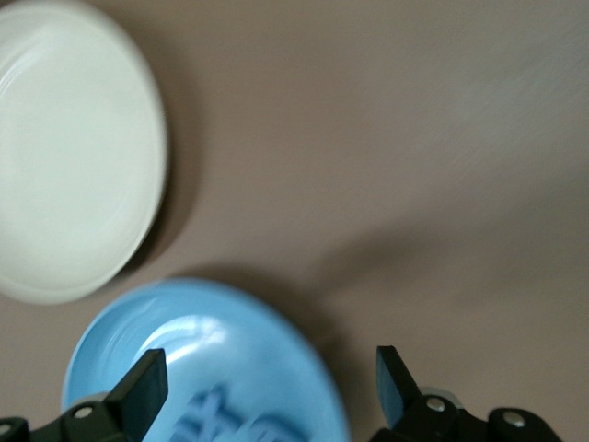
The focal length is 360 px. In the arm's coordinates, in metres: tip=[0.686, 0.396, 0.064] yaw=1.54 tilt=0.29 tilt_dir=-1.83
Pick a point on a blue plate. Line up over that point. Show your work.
Blue plate: at (248, 381)
Going straight down, the gripper lands at: (307, 311)
Error right in the image ≈ -0.038 m
Error up in the image ≈ -0.047 m
Image right, in the arm's axes = (cos(yaw), sin(yaw)) = (cos(1.54), sin(1.54)) = (0.031, 1.000)
Image up, in the arm's axes = (-sin(yaw), cos(yaw)) = (-1.000, 0.031)
Move = error right × image right + error up × image up = -0.038 × (0.031, 1.000) + (-0.047) × (-1.000, 0.031) = (0.046, -0.039) m
Target = tip + move = (0.686, 0.396) + (0.046, -0.039) = (0.732, 0.357) m
Length of the move = √(0.046² + (-0.039)²) = 0.060 m
Lined up already (within 0.02 m)? 0.060 ≥ 0.02, so no
